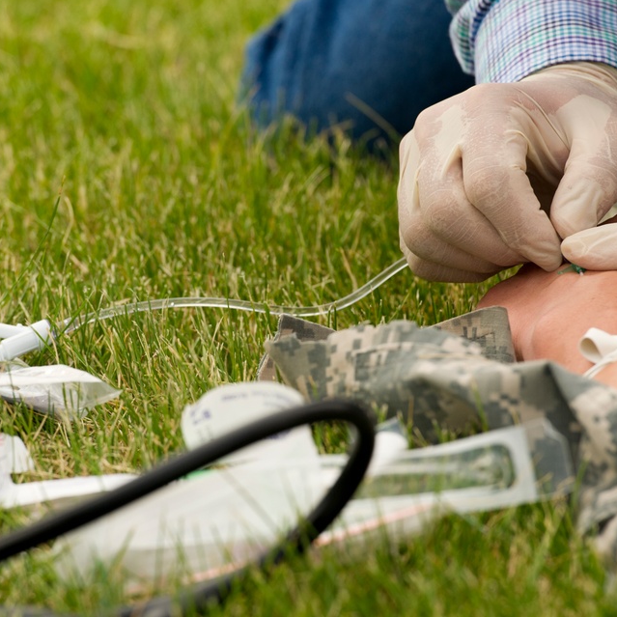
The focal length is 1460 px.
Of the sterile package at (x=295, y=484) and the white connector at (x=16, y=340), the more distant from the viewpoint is the white connector.
